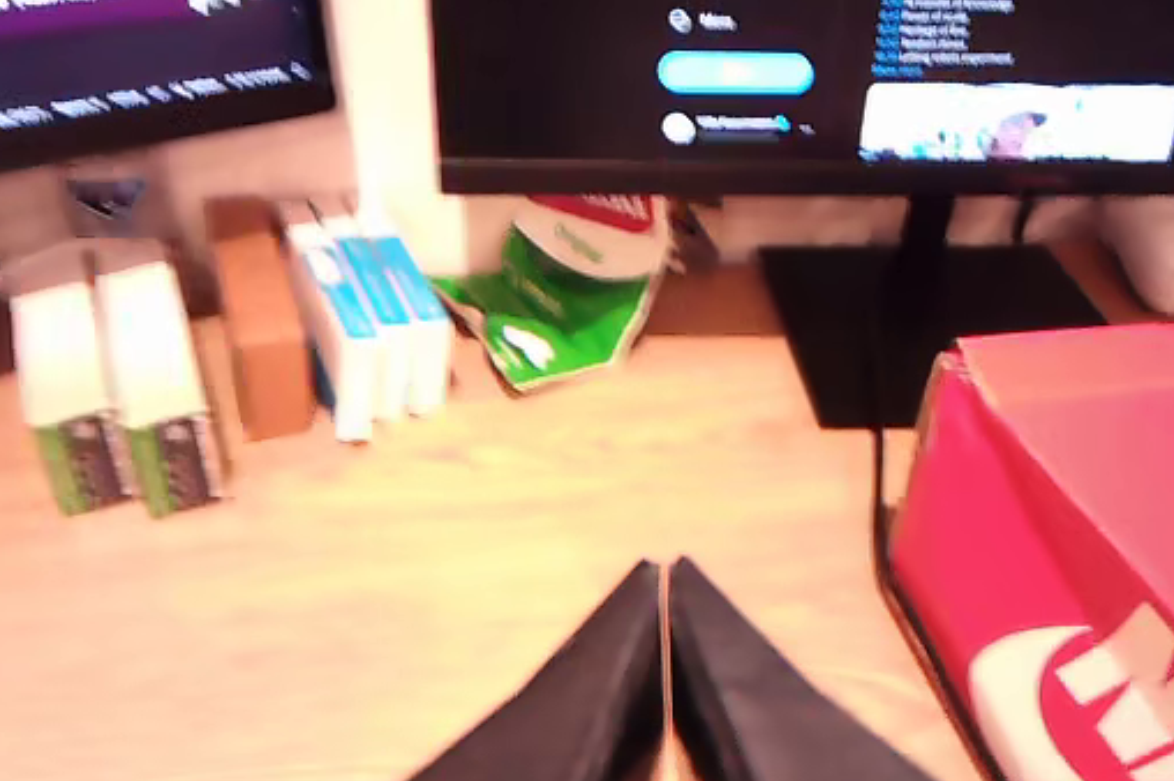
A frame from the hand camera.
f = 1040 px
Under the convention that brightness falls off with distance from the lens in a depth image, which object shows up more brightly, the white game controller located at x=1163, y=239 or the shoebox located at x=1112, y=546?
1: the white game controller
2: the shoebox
2: the shoebox
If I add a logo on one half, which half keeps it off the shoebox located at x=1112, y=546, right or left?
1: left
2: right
1: left
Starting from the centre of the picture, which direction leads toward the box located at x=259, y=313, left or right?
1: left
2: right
1: left
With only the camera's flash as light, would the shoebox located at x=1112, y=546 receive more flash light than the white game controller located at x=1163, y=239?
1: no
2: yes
2: yes
